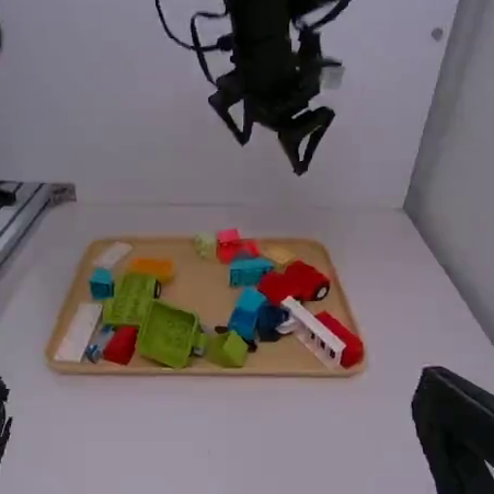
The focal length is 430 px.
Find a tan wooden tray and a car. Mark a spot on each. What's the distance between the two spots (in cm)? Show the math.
Tan wooden tray: at (199, 290), depth ≈ 61.0 cm
Car: at (301, 283), depth ≈ 58.4 cm
Difference across the image ≈ 13.9 cm
Depth difference = 61.0 − 58.4 = 2.6 cm
Straight-line distance = √(difference across the image² + depth difference²) = √(13.9² + 2.6²) = 14.1 cm
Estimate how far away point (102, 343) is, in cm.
51.1
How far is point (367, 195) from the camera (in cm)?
81.0
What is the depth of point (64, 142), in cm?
77.5
